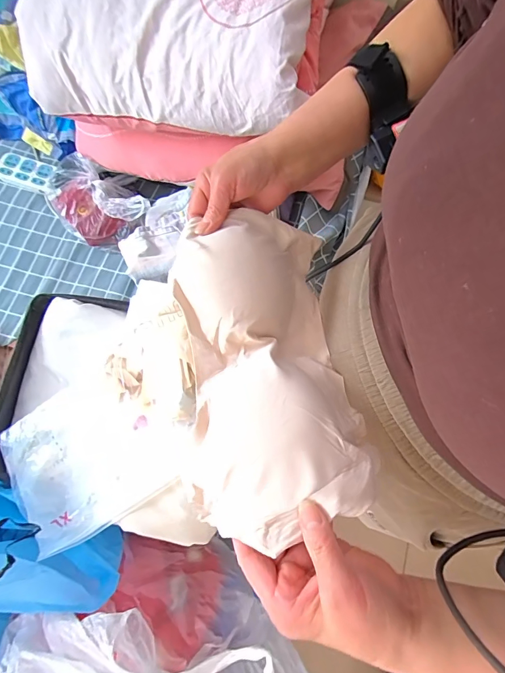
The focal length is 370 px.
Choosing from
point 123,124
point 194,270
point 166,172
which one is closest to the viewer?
point 194,270

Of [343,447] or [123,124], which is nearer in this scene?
[343,447]

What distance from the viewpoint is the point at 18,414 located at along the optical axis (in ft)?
1.880

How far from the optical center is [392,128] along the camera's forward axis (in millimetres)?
329

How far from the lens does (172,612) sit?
563 mm

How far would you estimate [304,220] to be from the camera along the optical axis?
0.793 meters

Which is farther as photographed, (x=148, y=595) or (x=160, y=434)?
(x=148, y=595)

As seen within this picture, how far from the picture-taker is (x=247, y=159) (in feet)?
1.093

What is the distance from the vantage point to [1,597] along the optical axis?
0.399 metres

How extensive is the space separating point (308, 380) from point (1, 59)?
94.8 centimetres

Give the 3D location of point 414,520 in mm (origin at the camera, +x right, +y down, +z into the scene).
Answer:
(150, 170, 334)

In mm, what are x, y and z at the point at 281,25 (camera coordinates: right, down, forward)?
(40, -429, 512)

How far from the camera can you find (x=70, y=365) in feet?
1.961

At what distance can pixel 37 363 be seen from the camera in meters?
0.593

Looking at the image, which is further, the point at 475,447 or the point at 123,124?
the point at 123,124

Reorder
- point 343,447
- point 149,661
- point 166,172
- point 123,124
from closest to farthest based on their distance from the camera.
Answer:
point 343,447
point 149,661
point 123,124
point 166,172

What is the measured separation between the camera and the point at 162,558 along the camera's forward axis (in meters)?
0.574

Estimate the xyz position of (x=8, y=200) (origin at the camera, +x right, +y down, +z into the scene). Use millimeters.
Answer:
(-565, -315, 877)

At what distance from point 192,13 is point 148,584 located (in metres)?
0.845

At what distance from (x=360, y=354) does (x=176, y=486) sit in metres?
0.305

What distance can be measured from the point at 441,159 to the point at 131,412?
1.514 feet

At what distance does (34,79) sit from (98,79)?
0.357 feet

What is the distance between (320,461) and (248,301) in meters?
0.156
